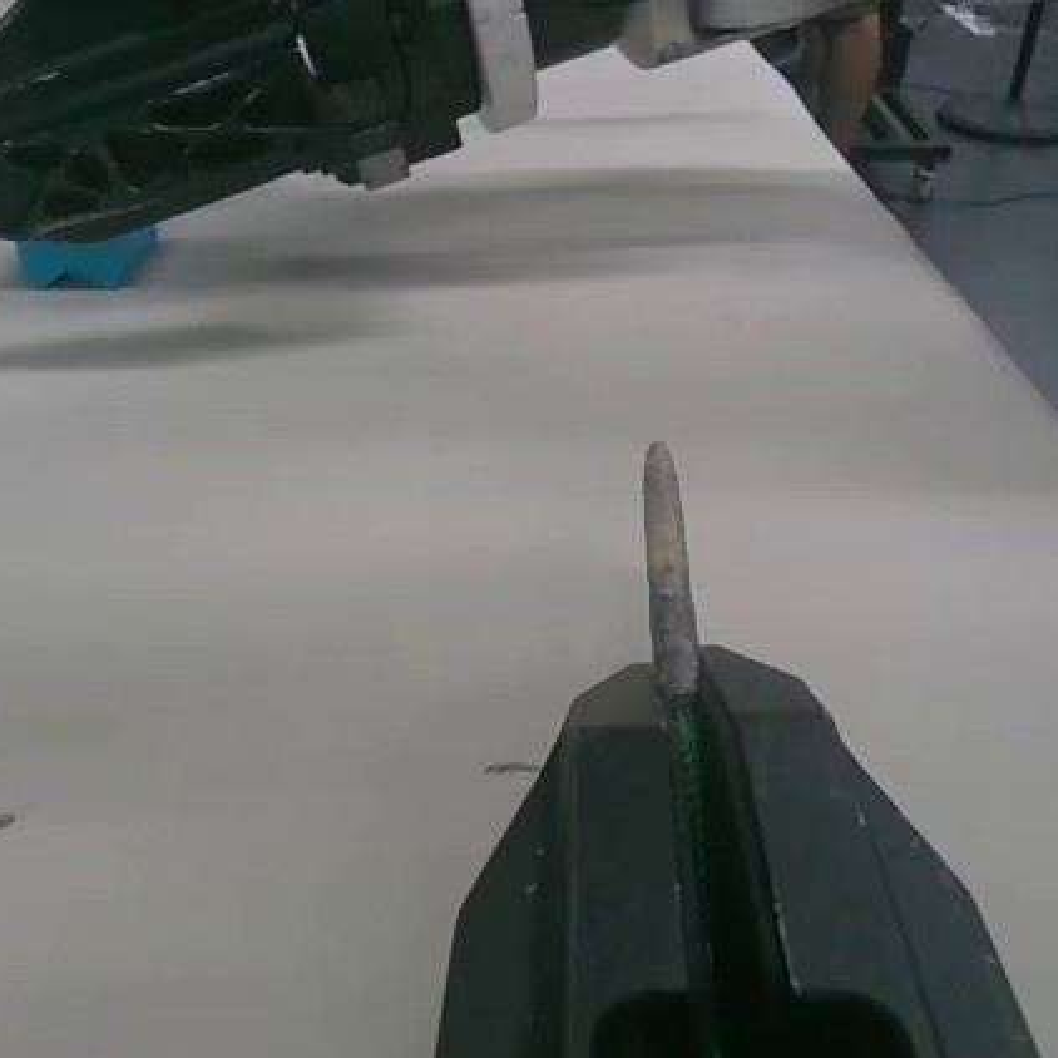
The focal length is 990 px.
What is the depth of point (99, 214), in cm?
18.7
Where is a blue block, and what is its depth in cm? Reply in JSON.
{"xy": [106, 264], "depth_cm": 21.5}
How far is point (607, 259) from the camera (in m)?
0.234
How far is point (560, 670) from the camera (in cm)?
13.1
